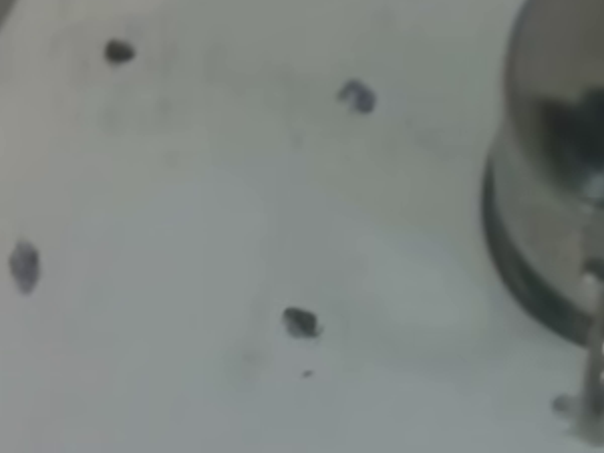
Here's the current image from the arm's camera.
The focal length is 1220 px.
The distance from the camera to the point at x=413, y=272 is 34.2 centimetres.
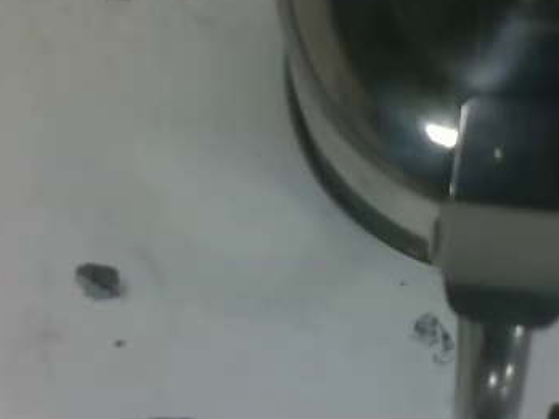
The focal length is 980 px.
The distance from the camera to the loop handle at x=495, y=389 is 14.5 centimetres.
